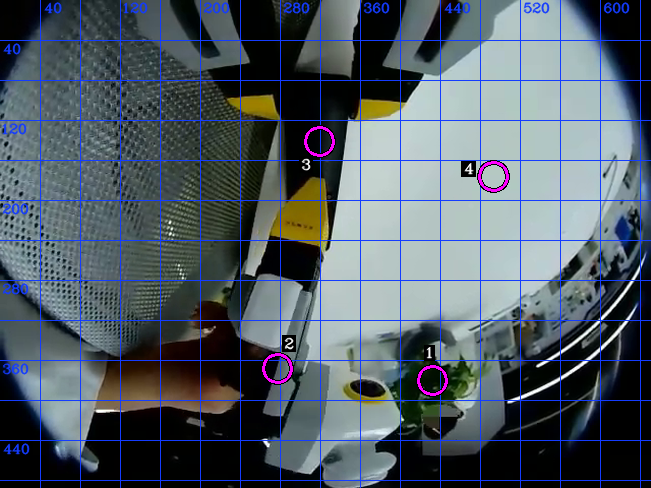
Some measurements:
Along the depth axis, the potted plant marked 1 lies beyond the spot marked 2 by 0.348 m.
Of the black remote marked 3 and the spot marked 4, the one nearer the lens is the black remote marked 3.
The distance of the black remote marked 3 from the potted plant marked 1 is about 0.656 m.
